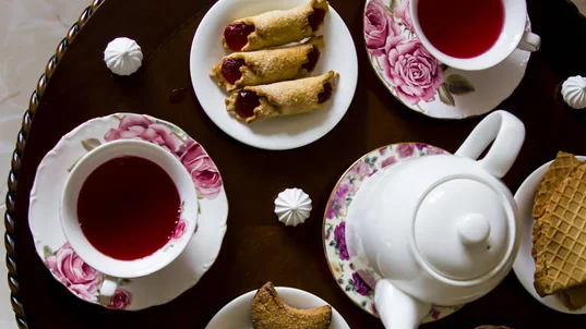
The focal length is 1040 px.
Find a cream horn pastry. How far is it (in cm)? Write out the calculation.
Pixel: (282, 97)
Edges: (227, 109), (335, 86)
Apparent span = √((335 - 227)² + (109 - 86)²) = 110 px
Actual span ≈ 8.3 cm
Depth = focal length × actual span / apparent span = 1040 × 8.3 / 110 = 78.5 cm
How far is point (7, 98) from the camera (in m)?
1.000
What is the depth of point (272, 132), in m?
0.786
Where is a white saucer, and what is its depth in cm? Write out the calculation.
Pixel: (72, 262)
Edges: (37, 172), (216, 255)
Apparent span = √((216 - 37)² + (255 - 172)²) = 197 px
Actual span ≈ 14.4 cm
Depth = focal length × actual span / apparent span = 1040 × 14.4 / 197 = 76.0 cm
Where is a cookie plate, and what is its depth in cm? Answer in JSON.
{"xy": [528, 263], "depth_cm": 82.3}
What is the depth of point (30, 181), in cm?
76.0
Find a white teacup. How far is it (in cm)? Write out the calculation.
Pixel: (96, 255)
Edges: (100, 303), (146, 142)
Apparent span = √((146 - 100)² + (303 - 142)²) = 167 px
Actual span ≈ 11.8 cm
Depth = focal length × actual span / apparent span = 1040 × 11.8 / 167 = 73.5 cm
